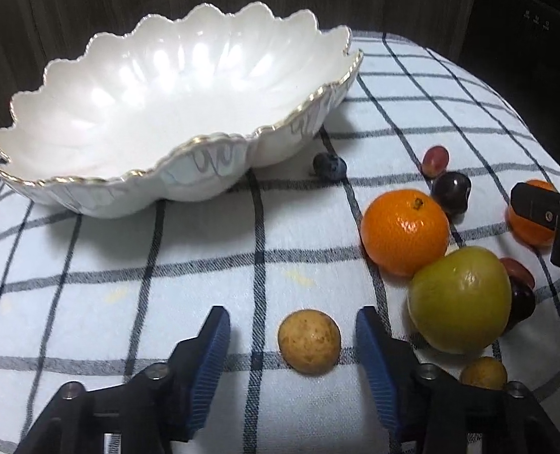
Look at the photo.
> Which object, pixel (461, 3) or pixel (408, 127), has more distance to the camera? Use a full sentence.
In terms of distance to the camera, between pixel (461, 3) and pixel (408, 127) the larger belongs to pixel (461, 3).
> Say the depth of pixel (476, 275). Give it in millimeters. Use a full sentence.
The distance between the lens and pixel (476, 275) is 102 mm.
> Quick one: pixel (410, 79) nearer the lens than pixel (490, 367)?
No
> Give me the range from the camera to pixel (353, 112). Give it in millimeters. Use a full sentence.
In camera coordinates, pixel (353, 112) has a depth of 244 mm.
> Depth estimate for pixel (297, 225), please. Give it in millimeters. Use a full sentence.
The z-distance from the camera to pixel (297, 225) is 173 mm.
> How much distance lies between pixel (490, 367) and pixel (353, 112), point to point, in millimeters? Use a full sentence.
Taking depth into account, pixel (490, 367) and pixel (353, 112) are 215 mm apart.
